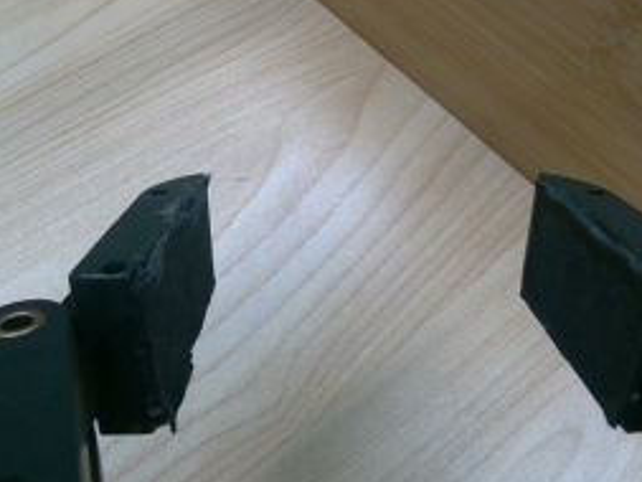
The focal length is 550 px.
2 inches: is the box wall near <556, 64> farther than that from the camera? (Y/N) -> Y
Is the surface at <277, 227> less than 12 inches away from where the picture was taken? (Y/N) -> Y
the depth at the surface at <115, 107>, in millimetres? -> 191 millimetres
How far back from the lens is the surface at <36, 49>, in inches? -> 7.9 inches
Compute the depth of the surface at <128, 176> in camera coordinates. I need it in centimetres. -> 17.8 centimetres
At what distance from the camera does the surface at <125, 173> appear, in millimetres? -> 178 millimetres
